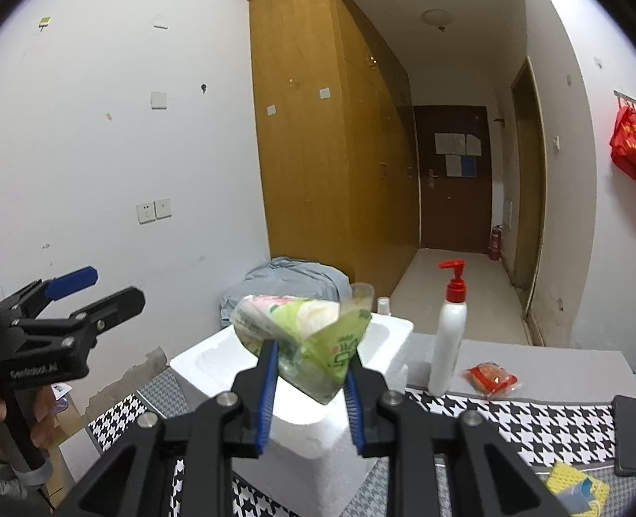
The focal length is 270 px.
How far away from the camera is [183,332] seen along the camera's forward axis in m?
1.20

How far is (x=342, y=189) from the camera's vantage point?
4.633 feet

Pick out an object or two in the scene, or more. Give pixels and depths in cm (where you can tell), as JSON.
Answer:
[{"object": "mask", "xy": [577, 498]}, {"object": "red-pump lotion bottle", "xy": [449, 331], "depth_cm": 30.8}, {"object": "red snack packet", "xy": [491, 377], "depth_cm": 32.0}]

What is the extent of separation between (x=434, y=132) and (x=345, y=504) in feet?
12.93

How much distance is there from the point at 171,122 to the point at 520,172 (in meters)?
2.80

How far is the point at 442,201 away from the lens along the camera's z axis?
3.42 m

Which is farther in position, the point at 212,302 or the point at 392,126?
the point at 392,126

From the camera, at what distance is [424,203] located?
3575 mm

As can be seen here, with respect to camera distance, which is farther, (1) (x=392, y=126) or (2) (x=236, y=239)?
(1) (x=392, y=126)

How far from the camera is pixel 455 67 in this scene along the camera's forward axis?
2.69 meters

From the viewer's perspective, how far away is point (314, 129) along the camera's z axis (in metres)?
1.38

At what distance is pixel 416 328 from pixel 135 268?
181.2cm

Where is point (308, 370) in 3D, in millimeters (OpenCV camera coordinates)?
(-3, 41, 94)

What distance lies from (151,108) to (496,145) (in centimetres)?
374.5

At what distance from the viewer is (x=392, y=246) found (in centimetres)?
231.6

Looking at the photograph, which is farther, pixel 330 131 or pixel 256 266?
pixel 256 266

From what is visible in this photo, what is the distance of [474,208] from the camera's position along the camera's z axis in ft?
10.57

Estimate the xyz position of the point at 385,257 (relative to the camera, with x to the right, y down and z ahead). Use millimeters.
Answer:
(542, -14, 2125)
